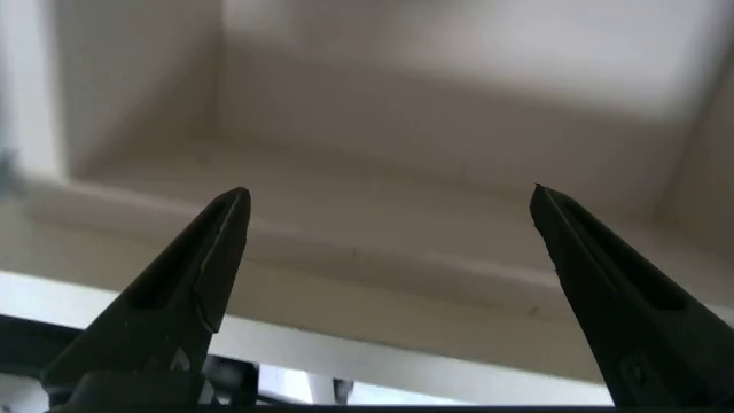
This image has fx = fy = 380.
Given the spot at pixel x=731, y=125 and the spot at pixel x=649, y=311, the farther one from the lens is the spot at pixel x=731, y=125.
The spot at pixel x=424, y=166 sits 24.0 centimeters from the camera.
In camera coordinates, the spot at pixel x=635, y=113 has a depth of 21.4 centimeters.
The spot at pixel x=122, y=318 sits 7.0 centimeters from the camera.
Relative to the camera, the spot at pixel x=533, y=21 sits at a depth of 19.7 centimeters.
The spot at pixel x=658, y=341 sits 7.1 centimeters from the camera.
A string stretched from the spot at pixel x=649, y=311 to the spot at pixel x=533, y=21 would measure 17.3 centimeters.
